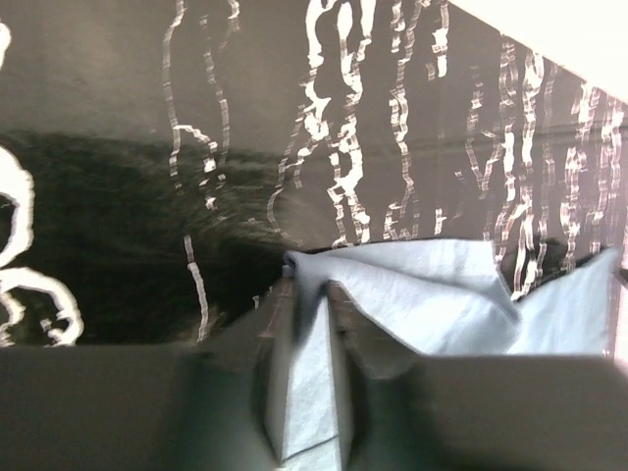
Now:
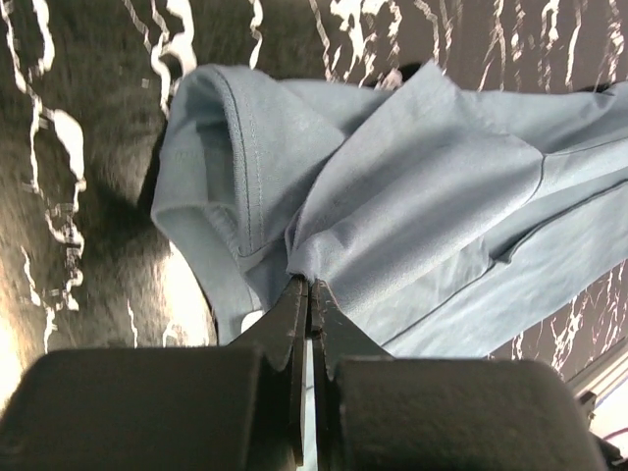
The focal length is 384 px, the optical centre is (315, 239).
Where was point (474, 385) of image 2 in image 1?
on the gripper
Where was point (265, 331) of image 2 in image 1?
on the gripper
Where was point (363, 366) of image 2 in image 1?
on the gripper
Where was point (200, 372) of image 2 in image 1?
on the gripper
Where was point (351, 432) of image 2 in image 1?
on the gripper
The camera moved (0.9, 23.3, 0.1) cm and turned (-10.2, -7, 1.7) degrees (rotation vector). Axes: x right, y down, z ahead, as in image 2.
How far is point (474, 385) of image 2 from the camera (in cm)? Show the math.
Match in image 1: it moves with the camera, so can't triangulate
Estimated depth ≈ 3.2 cm
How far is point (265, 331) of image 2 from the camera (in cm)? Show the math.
Match in image 1: it moves with the camera, so can't triangulate
Estimated depth ≈ 9.1 cm
